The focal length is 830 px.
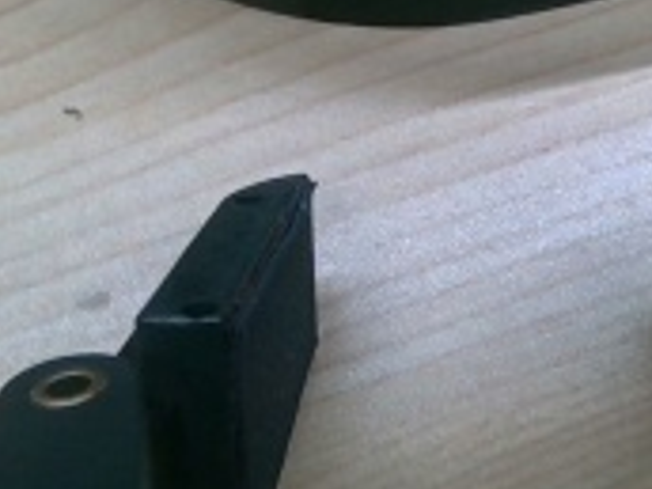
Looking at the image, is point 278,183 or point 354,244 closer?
point 278,183

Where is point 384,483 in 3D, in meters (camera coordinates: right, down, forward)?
(0.007, 0.029, 0.102)

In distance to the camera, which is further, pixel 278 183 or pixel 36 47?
pixel 36 47

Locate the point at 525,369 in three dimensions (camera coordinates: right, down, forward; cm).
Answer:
(2.6, 1.6, 10.5)

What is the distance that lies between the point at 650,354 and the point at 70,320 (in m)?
0.076

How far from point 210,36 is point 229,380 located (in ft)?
0.252

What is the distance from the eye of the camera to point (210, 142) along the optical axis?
12.3 cm

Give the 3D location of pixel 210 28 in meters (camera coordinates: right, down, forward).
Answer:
(-0.018, -0.034, 0.132)

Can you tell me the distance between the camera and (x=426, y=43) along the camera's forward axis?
12.8cm

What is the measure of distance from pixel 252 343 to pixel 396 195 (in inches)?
2.00

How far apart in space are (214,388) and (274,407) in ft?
0.038

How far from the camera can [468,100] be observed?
0.402 feet

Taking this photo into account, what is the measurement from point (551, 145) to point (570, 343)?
0.099 ft

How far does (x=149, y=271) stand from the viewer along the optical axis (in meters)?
0.116

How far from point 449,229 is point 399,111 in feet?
0.068

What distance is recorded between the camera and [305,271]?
0.089 meters

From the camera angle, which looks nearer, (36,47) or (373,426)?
(373,426)

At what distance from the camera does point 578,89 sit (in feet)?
0.400

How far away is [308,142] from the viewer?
12.2 cm

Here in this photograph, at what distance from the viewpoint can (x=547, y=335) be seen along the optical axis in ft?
0.351

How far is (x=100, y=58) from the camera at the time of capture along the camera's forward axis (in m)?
0.131
